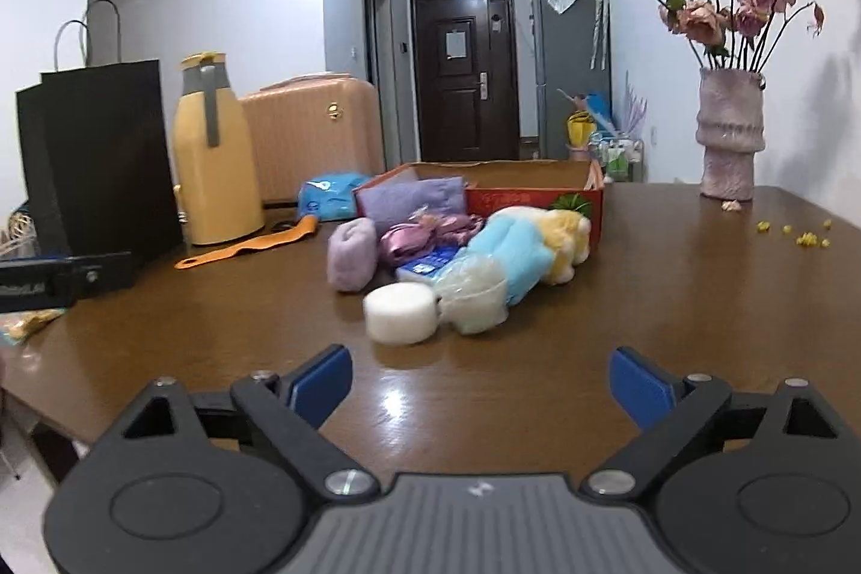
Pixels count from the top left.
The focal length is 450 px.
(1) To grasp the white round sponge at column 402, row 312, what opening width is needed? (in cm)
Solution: Close to 6.0 cm.
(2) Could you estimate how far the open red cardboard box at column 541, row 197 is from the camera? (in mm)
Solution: 537 mm or so.
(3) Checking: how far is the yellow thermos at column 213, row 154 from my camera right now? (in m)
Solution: Approximately 0.591 m.
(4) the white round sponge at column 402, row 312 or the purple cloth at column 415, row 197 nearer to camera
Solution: The white round sponge, it seems.
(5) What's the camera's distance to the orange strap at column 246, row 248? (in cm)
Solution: About 58.9 cm.
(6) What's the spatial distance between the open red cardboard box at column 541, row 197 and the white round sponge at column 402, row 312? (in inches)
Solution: 10.2 in
